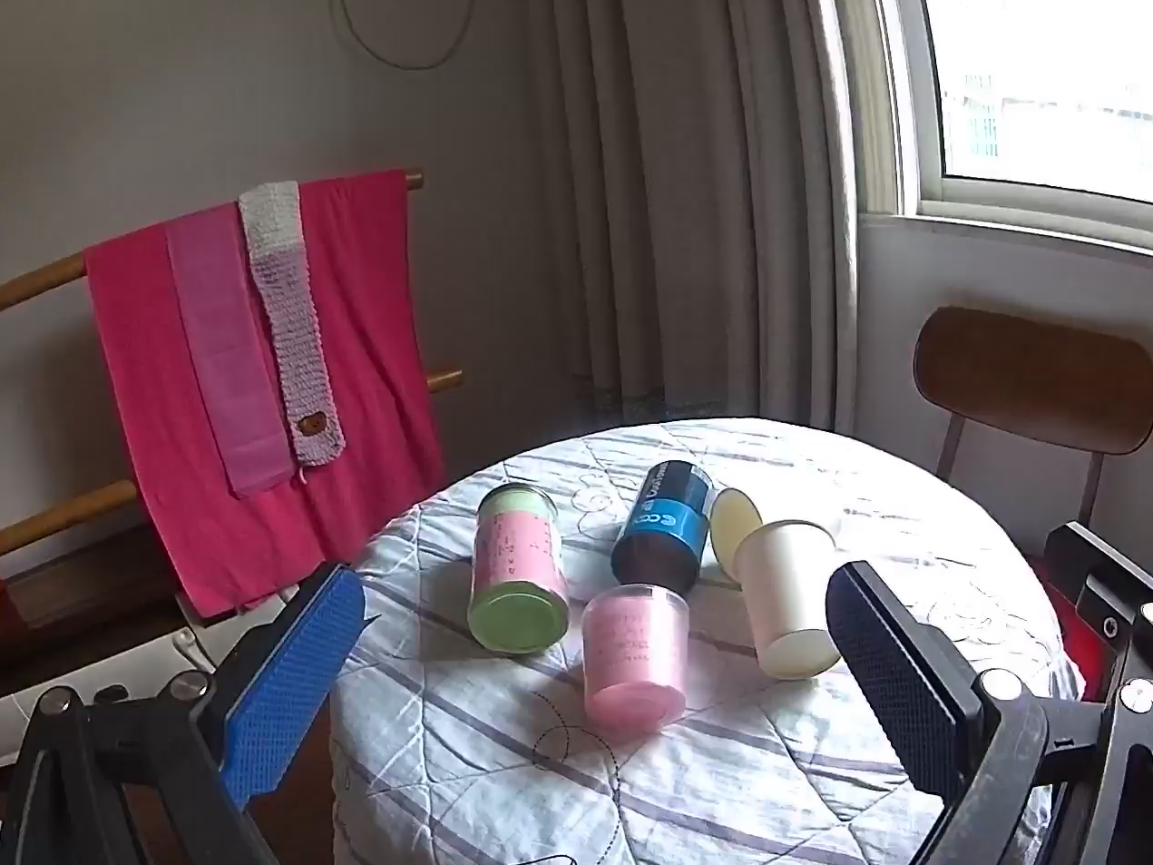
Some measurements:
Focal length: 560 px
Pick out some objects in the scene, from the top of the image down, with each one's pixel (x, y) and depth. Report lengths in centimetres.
dark blue bottle: [661, 541], 37.7 cm
red towel: [227, 551], 95.3 cm
white paper cup: [785, 569], 31.8 cm
pink green can: [518, 604], 33.5 cm
pink cup: [635, 637], 28.6 cm

